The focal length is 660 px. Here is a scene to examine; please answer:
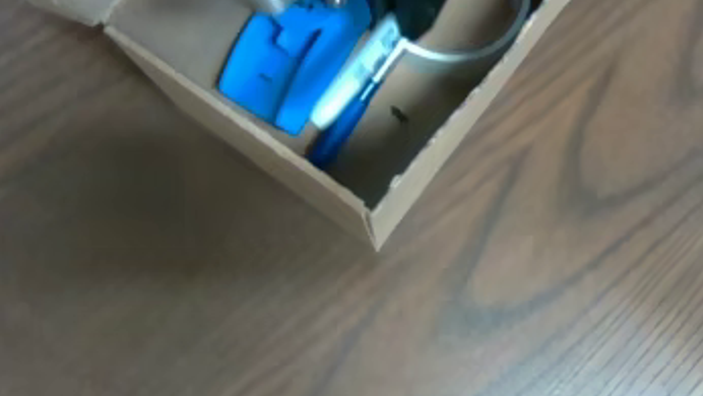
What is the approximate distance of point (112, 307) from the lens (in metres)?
0.367

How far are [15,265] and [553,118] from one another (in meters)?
0.300

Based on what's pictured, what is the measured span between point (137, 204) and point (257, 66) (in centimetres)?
9.8

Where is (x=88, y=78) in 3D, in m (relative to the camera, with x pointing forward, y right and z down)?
(0.400, -0.143, -0.067)

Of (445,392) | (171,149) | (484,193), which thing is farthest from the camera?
(171,149)

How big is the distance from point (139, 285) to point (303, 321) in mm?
88

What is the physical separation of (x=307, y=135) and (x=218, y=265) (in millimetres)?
85

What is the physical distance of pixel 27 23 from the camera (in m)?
0.412

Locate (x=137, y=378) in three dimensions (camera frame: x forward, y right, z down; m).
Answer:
(0.358, -0.107, 0.092)

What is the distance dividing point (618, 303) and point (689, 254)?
0.050 meters

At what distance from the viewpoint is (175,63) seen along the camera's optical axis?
35.2 centimetres

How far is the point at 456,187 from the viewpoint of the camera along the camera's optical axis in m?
0.364

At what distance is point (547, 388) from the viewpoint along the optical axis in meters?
0.334

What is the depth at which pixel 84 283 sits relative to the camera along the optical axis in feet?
1.220

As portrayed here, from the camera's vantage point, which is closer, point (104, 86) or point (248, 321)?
point (248, 321)

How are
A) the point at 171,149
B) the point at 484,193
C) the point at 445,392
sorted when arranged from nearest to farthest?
the point at 445,392, the point at 484,193, the point at 171,149

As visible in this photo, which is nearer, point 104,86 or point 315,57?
point 315,57

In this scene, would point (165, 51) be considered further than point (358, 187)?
No

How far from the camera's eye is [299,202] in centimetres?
37.1

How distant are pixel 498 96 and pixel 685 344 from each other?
0.569 ft

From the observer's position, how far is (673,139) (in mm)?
358

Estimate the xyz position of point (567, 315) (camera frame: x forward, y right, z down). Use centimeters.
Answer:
(34.1, 11.7, 6.4)

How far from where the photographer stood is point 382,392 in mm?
342
